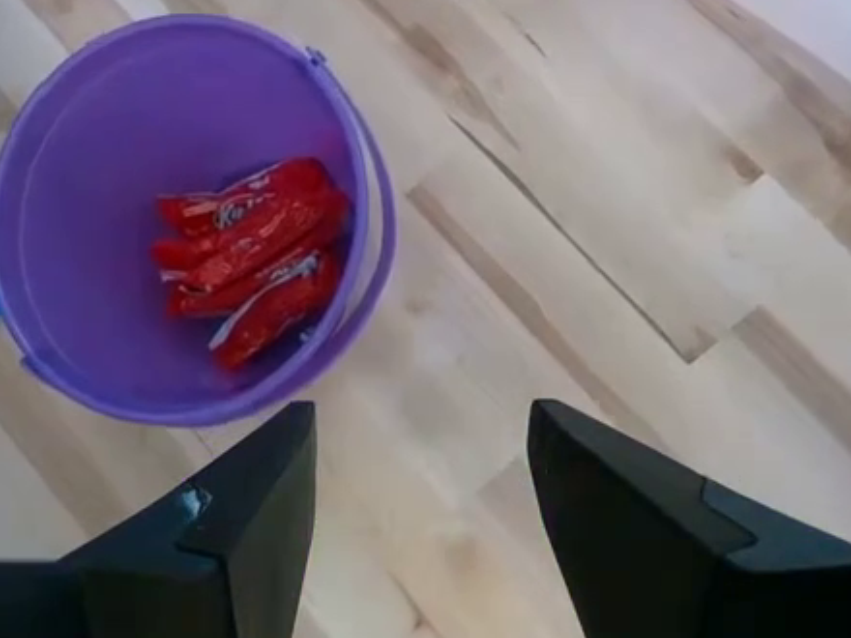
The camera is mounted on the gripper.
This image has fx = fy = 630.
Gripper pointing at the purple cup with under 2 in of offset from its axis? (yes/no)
no
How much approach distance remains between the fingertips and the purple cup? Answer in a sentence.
The purple cup is 7.2 in ahead.
